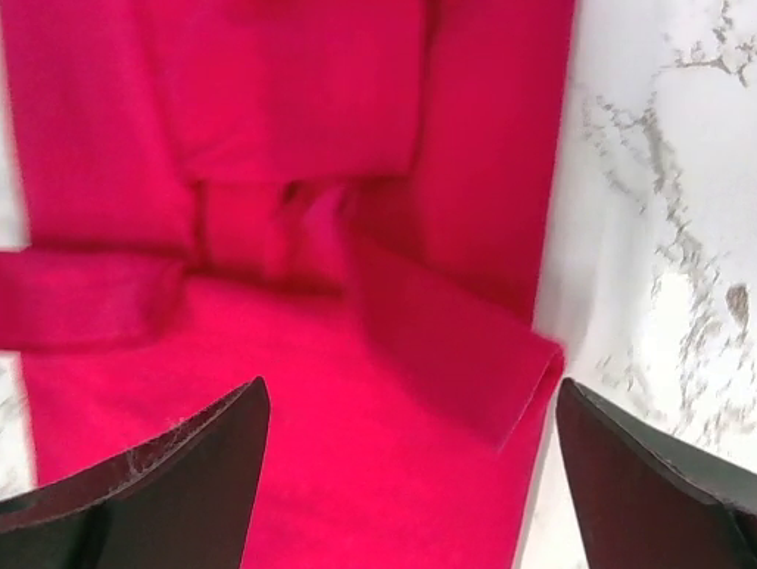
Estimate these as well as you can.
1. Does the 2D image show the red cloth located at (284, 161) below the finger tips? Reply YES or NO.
NO
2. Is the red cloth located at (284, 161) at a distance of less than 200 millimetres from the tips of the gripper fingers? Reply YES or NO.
YES
